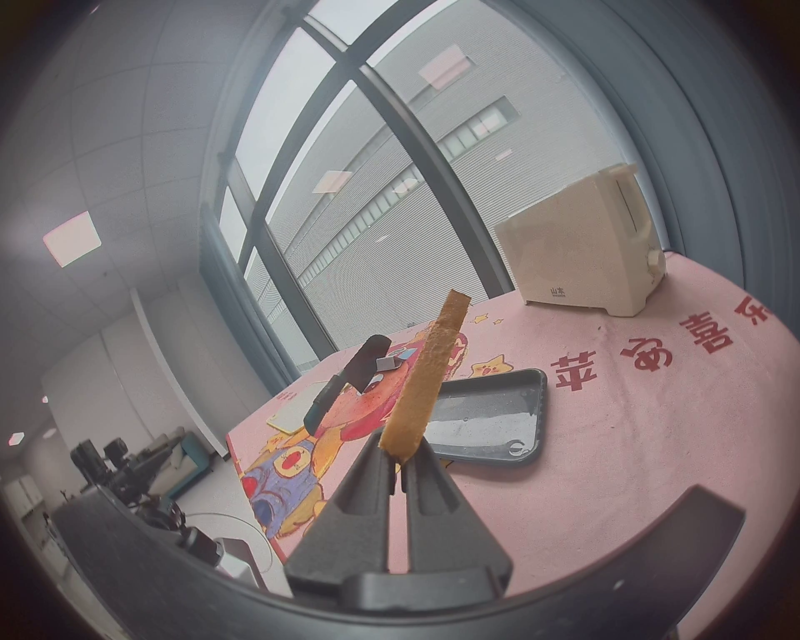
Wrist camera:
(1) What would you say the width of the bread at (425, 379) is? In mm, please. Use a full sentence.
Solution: The true width of the bread at (425, 379) is 11 mm.
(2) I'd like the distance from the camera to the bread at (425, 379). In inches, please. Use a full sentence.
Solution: In this image, the depth of the bread at (425, 379) is roughly 2.9 in.
